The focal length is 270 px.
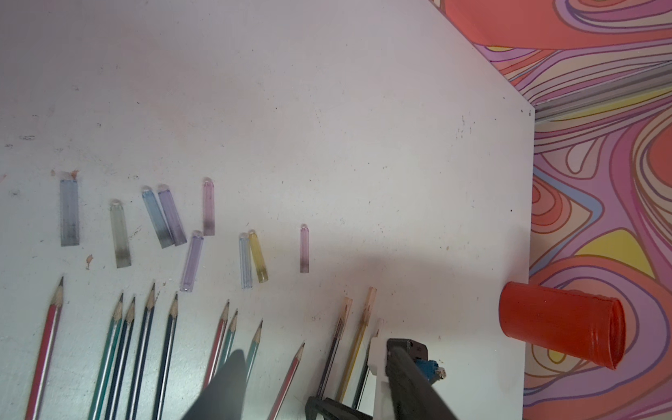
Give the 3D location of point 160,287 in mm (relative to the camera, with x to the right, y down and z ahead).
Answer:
(-153, 63, 226)

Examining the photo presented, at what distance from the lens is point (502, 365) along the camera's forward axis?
555 millimetres

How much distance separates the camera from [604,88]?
65.3 centimetres

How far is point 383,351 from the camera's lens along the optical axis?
26.7 cm

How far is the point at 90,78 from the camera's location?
0.205m

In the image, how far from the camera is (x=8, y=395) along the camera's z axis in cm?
17.0

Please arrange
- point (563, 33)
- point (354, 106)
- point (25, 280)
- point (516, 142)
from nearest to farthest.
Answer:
point (25, 280) → point (354, 106) → point (563, 33) → point (516, 142)

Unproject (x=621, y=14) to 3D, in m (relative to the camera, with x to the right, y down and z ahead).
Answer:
(0.493, -0.317, 0.509)

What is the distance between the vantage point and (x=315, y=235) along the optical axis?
32.1cm

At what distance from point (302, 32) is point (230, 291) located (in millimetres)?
290

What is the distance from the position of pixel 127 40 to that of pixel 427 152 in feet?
1.331

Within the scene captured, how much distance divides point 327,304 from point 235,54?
27.7cm

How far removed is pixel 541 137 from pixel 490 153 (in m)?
0.288

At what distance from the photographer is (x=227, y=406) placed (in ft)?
0.240

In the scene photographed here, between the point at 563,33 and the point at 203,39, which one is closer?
the point at 203,39

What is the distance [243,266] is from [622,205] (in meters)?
0.757

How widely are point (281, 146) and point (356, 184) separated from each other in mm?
112

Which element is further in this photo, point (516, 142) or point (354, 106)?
point (516, 142)

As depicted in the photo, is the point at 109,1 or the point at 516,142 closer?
the point at 109,1

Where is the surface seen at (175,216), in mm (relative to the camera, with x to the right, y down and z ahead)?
(-144, 6, 233)

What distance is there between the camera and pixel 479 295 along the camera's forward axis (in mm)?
520

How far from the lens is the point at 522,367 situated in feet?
1.986

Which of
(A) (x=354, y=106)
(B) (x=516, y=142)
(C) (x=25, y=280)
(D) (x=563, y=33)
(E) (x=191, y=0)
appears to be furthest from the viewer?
(B) (x=516, y=142)
